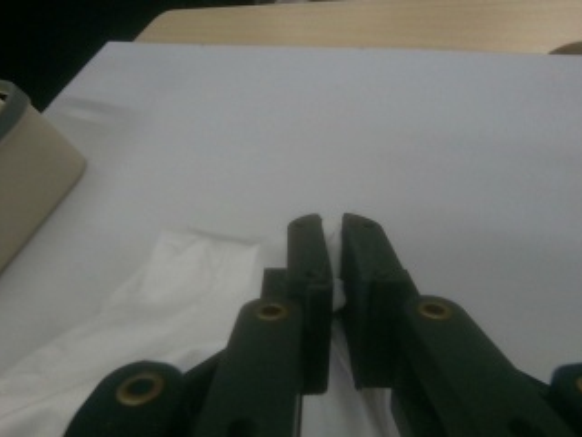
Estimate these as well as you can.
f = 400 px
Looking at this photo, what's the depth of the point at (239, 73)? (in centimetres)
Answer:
37.9
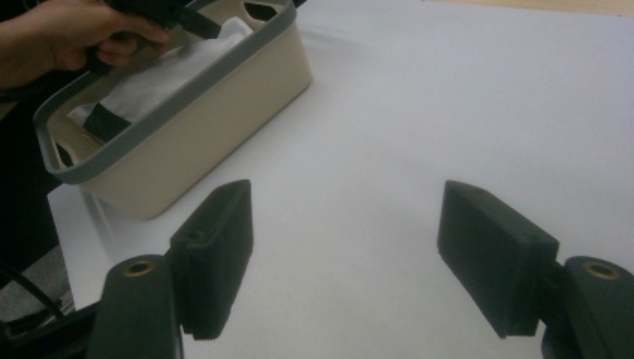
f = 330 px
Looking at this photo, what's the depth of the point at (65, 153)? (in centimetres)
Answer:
34.8
